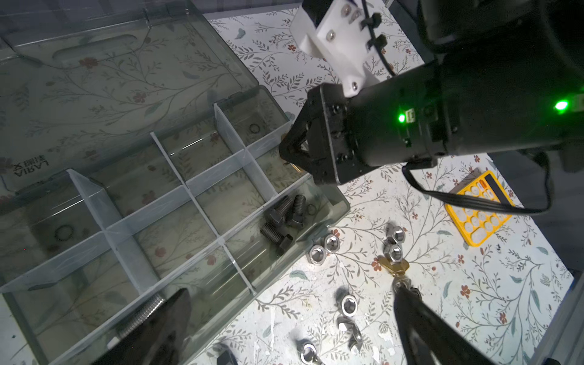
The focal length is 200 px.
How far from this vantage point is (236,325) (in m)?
0.233

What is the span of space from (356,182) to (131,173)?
1.018 feet

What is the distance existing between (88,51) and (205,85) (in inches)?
5.89

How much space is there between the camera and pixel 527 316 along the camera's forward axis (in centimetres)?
34.7

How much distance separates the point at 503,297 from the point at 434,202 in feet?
0.598

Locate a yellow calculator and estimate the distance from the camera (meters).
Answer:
[480,226], 0.362 meters

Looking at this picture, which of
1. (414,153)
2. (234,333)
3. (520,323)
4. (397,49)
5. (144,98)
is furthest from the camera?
(397,49)

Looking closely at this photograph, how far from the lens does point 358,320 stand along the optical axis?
0.272 metres

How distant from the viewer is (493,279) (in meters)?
0.351

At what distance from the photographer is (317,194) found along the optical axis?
30.6 cm

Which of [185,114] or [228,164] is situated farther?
[185,114]

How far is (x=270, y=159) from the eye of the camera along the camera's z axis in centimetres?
30.1

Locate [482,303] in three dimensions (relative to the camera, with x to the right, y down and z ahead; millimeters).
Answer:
(308, 183, 331)

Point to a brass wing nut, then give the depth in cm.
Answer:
(393,267), 29.5 cm

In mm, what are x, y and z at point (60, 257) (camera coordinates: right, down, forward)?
(-191, 58, 168)

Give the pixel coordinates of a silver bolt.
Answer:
(142, 315)

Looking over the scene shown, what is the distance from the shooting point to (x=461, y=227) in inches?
13.94

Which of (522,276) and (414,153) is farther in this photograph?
(522,276)

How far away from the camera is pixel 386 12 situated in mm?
494

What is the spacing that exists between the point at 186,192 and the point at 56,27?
0.938 ft
